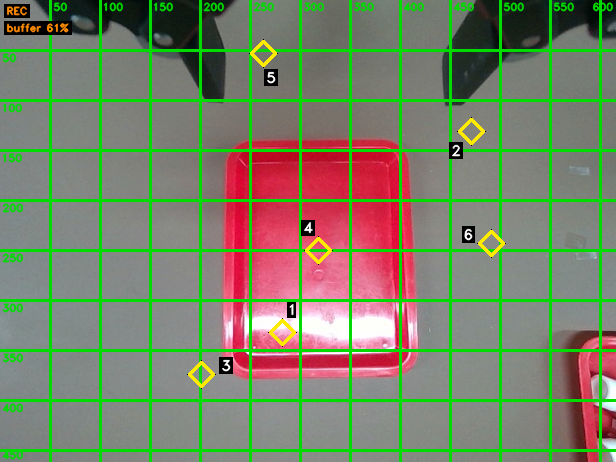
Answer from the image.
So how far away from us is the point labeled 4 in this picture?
Roughly 55 centimeters from the viewpoint.
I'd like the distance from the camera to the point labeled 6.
The camera is 56 centimeters from the point labeled 6.
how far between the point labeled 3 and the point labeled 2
Somewhere around 55 centimeters.
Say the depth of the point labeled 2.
The camera is 58 centimeters from the point labeled 2.
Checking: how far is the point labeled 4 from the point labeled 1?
Around 13 centimeters.
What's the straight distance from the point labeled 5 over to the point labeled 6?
It's about 46 centimeters.
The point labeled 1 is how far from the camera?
The depth is 53 centimeters.
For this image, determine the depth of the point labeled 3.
It's roughly 52 centimeters from the lens.
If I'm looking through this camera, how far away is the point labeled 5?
60 centimeters.
